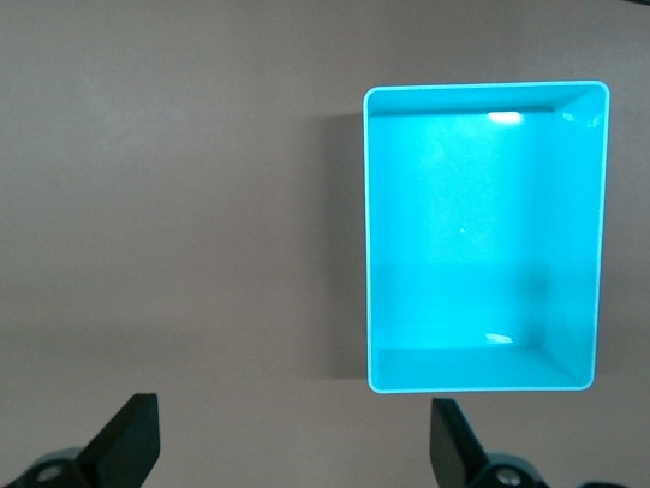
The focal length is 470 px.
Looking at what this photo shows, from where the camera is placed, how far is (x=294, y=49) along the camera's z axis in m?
0.546

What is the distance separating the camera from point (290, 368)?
609mm

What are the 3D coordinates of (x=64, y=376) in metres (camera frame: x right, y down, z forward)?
(-0.350, 0.178, 0.625)

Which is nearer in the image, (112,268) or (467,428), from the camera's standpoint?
(467,428)

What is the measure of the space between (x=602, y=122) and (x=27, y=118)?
0.658 m

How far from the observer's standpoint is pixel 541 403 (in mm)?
601

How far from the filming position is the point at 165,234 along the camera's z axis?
58.9 cm

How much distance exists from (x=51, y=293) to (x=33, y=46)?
0.309 m

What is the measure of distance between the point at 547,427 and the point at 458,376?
0.181 metres

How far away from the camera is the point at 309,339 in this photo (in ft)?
1.973

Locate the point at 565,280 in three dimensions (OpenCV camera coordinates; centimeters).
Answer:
(28.4, 4.3, 54.4)

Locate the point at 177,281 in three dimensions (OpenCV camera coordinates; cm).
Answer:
(-18.9, 4.8, 59.7)

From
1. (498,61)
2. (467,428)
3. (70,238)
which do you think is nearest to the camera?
(467,428)

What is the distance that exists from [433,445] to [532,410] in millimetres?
538

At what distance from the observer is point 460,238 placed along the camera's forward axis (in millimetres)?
572

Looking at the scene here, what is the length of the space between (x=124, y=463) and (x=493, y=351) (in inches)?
21.03

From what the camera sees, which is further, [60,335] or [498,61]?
[60,335]

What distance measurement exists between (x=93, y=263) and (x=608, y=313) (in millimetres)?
659

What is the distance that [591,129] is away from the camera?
0.479 metres

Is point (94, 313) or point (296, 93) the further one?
point (94, 313)

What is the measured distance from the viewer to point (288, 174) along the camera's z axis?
57.0 cm

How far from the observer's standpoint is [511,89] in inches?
17.69

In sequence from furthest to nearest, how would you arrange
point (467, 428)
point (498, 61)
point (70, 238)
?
point (70, 238) > point (498, 61) > point (467, 428)
